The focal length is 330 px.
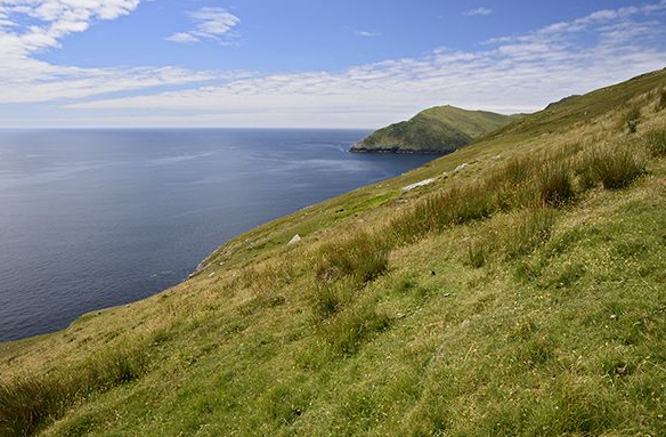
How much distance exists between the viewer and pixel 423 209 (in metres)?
14.2

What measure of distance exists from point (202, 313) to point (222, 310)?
998 mm

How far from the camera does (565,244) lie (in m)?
7.69

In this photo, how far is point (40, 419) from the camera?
8.56m

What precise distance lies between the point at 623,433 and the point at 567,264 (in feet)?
13.0

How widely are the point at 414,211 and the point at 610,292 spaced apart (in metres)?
9.19

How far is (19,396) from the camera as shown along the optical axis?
28.9ft

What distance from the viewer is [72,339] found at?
904 inches

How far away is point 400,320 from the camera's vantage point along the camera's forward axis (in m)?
7.70

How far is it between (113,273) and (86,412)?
63.5 m

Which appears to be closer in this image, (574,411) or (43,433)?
(574,411)

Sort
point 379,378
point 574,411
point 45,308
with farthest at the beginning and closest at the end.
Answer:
point 45,308, point 379,378, point 574,411

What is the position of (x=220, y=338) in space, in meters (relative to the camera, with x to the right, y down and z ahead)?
(-3.66, 3.91, 10.75)

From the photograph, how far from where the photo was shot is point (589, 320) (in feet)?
17.6

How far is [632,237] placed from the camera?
6.83 metres

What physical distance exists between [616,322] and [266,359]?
732 centimetres

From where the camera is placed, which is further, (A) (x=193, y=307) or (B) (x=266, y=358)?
(A) (x=193, y=307)

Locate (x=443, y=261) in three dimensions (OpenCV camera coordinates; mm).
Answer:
(3232, 1285, 9634)

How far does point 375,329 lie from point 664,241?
6107 millimetres

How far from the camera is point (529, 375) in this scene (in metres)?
4.75

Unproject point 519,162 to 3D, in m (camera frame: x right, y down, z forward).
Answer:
(8.34, -2.48, 14.63)

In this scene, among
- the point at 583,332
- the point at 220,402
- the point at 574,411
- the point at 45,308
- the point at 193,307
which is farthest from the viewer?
the point at 45,308

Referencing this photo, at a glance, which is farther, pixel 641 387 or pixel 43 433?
pixel 43 433
